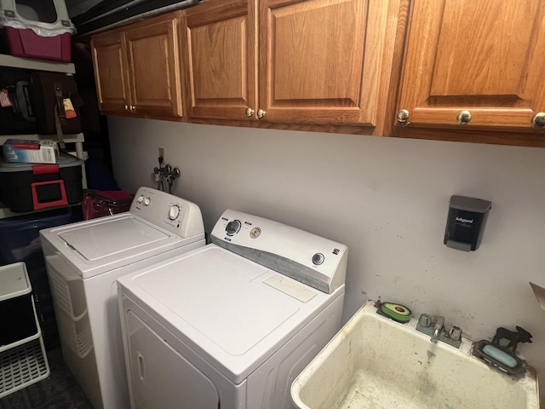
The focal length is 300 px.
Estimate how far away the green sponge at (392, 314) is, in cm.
123.0
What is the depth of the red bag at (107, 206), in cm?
209.2
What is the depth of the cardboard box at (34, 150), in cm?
180.1
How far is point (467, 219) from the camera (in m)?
0.990
